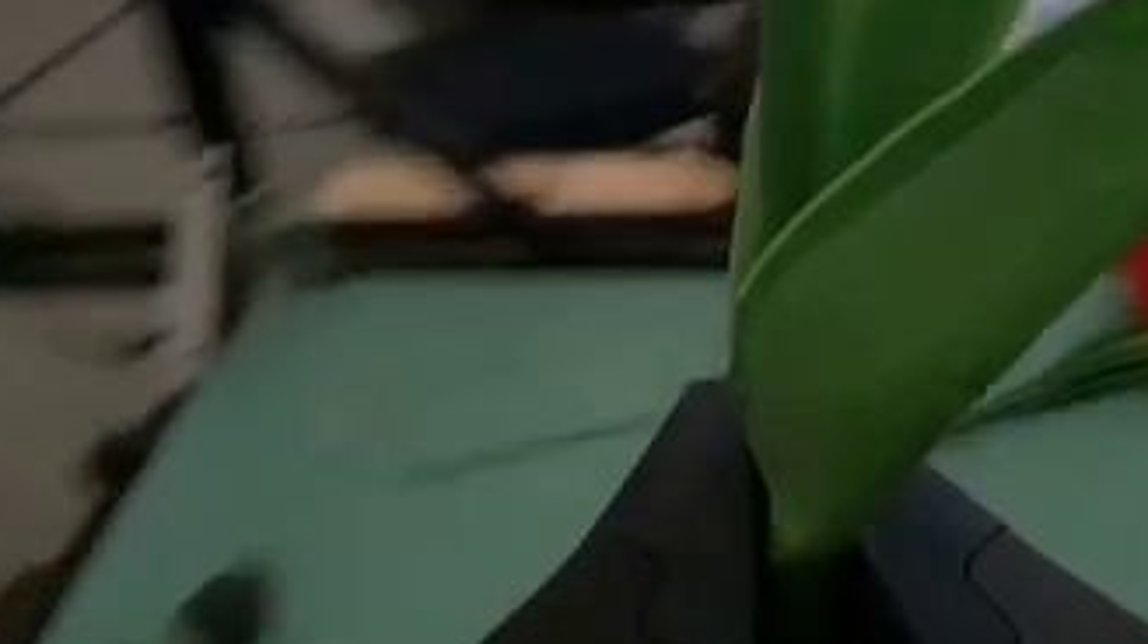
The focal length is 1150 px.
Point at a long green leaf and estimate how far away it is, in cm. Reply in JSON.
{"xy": [936, 260], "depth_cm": 8.2}
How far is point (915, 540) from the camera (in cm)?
7.4
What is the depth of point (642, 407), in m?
0.650
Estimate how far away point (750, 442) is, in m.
0.088
